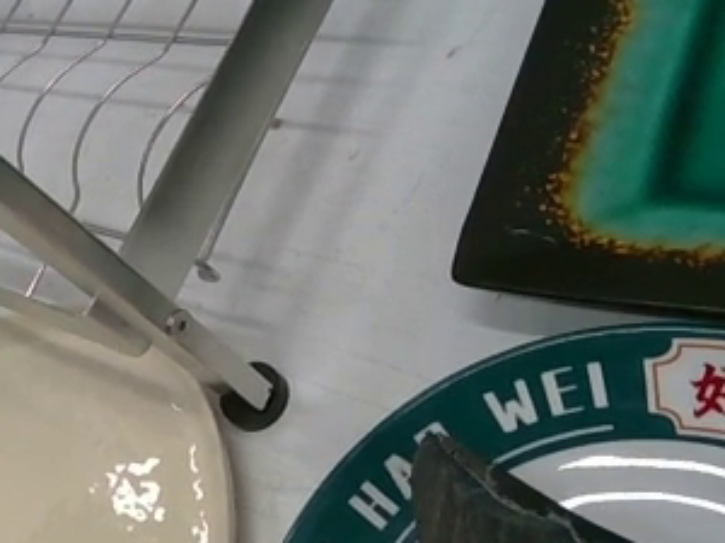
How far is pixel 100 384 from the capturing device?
13.83 inches

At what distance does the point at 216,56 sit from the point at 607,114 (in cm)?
18.9

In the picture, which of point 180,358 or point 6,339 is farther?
point 6,339

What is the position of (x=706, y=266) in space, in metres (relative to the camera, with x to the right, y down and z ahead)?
(0.088, -0.001, 0.265)

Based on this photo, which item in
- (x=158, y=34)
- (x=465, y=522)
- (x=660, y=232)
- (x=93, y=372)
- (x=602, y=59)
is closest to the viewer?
(x=465, y=522)

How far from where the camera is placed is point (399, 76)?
0.372 meters

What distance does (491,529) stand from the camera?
11.5 cm

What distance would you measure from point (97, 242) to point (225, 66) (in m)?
0.083

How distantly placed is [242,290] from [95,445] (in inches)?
3.13

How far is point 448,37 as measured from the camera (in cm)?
37.1

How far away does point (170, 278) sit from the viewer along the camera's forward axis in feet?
0.937

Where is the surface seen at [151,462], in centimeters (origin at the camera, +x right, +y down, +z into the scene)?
(-7.4, 6.7, 32.3)

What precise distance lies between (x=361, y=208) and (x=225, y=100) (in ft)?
0.233

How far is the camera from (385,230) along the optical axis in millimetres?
338

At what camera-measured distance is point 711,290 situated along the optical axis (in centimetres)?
26.0

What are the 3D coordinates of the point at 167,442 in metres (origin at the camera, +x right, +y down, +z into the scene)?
(-0.068, 0.060, 0.324)

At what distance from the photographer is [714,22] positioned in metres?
0.309

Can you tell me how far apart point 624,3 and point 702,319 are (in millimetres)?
114

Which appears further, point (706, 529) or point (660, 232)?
point (660, 232)

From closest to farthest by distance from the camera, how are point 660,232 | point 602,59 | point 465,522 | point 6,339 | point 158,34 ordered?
point 465,522 → point 660,232 → point 602,59 → point 6,339 → point 158,34

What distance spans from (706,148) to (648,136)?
0.054ft

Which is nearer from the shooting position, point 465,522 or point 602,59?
point 465,522

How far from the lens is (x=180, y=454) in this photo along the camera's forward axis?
1.046 feet
